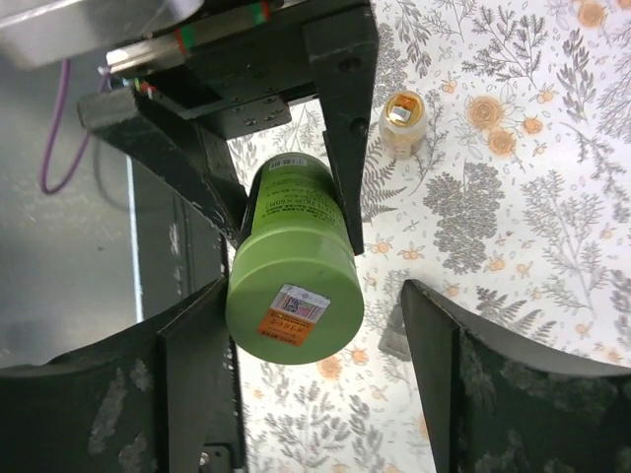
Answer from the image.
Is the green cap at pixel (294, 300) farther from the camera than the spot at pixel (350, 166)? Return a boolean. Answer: false
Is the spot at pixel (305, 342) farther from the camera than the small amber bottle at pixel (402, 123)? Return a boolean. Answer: false
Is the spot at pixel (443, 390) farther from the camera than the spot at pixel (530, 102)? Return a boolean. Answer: false
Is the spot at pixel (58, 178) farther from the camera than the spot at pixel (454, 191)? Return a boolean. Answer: true
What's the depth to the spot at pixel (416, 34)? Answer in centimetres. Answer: about 47.5 cm
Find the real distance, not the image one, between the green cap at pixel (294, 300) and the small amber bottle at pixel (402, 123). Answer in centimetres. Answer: about 29.1 cm
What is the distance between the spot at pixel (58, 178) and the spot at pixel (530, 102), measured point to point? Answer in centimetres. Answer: about 63.6 cm
